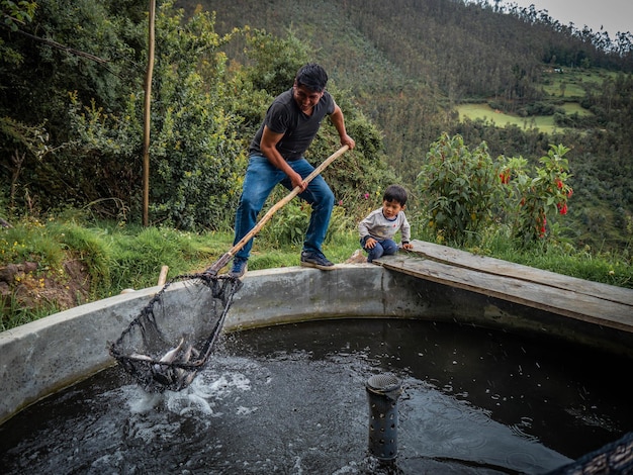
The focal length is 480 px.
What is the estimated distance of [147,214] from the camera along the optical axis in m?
5.89

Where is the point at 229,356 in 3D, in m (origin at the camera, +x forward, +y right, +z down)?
(3.80, -0.69, 0.94)

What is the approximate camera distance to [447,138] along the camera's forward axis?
18.2ft

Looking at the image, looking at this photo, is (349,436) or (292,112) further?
(292,112)

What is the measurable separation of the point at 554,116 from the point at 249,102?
27.3m

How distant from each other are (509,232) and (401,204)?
1657 mm

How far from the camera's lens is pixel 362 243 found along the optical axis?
16.1 feet

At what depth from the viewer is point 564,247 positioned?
5.59m

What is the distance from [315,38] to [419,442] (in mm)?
33440

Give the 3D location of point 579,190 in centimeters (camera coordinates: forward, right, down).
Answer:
(2172, 1194, -213)

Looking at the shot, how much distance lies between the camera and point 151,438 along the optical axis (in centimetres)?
283

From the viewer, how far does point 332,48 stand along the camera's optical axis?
110ft

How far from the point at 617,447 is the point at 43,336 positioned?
3058mm

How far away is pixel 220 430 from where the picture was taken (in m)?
2.93

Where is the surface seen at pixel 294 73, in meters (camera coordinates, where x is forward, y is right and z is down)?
(11.96, -0.54, -4.10)

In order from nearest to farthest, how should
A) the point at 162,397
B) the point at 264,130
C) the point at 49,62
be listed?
1. the point at 162,397
2. the point at 264,130
3. the point at 49,62

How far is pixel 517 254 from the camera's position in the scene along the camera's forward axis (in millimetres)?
5230

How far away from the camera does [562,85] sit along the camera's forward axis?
119 ft

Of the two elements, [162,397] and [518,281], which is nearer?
[162,397]

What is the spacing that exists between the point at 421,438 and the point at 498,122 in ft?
103

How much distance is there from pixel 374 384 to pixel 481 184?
11.2 feet

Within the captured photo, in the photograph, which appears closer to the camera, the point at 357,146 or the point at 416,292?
the point at 416,292

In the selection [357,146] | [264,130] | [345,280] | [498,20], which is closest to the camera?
[264,130]
